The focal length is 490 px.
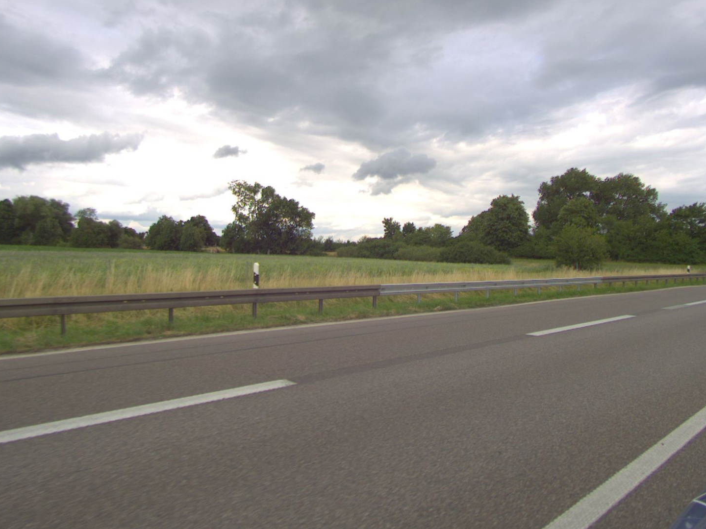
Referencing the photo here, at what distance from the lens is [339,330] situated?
32.9 ft

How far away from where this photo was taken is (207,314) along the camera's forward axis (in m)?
11.1

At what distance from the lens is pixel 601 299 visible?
19573 mm

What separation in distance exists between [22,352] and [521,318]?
10848 millimetres

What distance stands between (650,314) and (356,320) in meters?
8.81

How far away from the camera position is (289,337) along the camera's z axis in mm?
9016

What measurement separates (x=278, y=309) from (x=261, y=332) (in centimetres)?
306

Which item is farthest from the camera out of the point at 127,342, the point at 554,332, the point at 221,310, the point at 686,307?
the point at 686,307

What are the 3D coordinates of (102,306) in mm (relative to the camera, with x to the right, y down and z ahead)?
(-4458, 729, 8353)

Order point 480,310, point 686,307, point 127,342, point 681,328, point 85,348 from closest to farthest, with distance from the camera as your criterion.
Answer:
point 85,348 → point 127,342 → point 681,328 → point 480,310 → point 686,307

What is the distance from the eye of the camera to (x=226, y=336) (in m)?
8.90

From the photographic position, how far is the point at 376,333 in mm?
9727

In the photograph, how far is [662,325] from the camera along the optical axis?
11832mm

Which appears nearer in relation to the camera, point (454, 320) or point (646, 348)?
point (646, 348)

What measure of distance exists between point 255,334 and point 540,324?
669 cm

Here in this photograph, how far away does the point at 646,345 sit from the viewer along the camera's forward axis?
29.7 feet

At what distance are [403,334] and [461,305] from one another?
247 inches

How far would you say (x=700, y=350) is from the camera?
28.7 ft

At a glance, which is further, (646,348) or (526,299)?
(526,299)

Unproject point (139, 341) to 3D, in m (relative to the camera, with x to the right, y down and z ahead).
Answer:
(-3.70, 1.28, 8.19)

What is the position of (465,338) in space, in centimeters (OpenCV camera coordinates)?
(209, 134, 935)

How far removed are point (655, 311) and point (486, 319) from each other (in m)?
6.36

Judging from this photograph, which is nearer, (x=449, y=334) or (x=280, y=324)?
(x=449, y=334)
